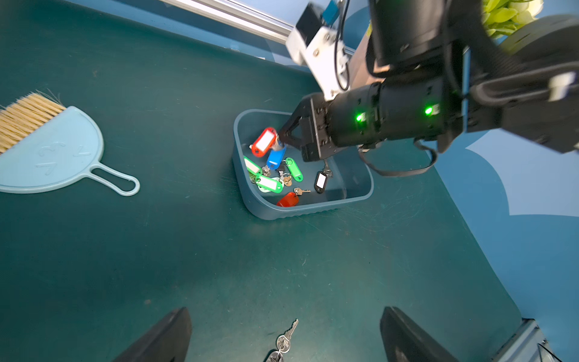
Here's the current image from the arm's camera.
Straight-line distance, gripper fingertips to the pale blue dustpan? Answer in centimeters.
30.7 centimetres.
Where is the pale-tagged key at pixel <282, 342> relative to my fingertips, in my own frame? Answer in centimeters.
Left 0.4 centimetres, down 18.1 centimetres, forward 8.4 centimetres.
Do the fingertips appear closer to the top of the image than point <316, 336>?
Yes.
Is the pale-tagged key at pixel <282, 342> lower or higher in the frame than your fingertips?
Lower.
